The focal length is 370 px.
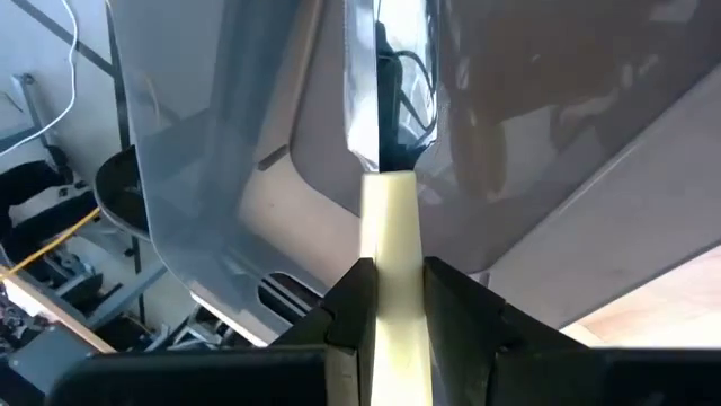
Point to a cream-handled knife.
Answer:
(389, 227)

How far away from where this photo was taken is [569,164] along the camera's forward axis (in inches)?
5.29

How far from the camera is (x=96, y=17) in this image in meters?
1.392

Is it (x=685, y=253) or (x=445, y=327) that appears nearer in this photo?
(x=445, y=327)

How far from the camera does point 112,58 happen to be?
1482 millimetres

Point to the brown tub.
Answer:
(227, 169)

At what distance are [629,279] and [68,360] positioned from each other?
1.808m

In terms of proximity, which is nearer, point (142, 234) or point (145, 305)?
point (142, 234)

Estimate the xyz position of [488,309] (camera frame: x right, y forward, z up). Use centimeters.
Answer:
(2.5, 7.2, -2.0)

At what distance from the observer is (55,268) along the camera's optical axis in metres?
2.238

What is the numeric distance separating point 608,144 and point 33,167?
2.860 meters

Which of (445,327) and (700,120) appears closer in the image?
(445,327)

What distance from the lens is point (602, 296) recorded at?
164mm

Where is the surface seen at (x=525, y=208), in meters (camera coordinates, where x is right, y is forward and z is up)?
(0.069, 0.154, -0.001)

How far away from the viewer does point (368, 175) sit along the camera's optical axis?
100 millimetres

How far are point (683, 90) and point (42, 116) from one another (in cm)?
279.5

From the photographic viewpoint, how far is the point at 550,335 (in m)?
0.061

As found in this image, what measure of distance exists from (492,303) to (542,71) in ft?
0.280

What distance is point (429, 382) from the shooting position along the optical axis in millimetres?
102
